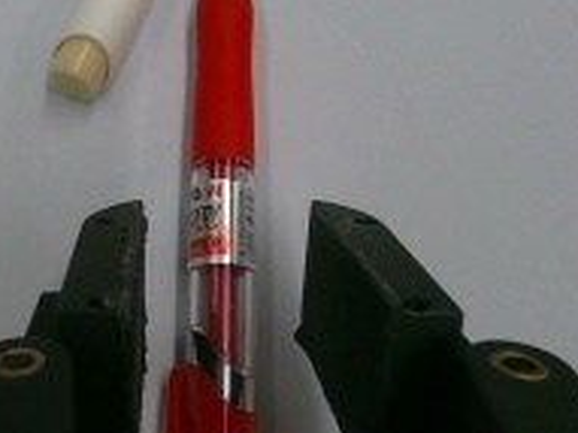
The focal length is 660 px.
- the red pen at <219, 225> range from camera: 11 cm
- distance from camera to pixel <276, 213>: 13 cm
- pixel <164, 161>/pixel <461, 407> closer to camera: Pixel <461, 407>
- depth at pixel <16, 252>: 11 cm
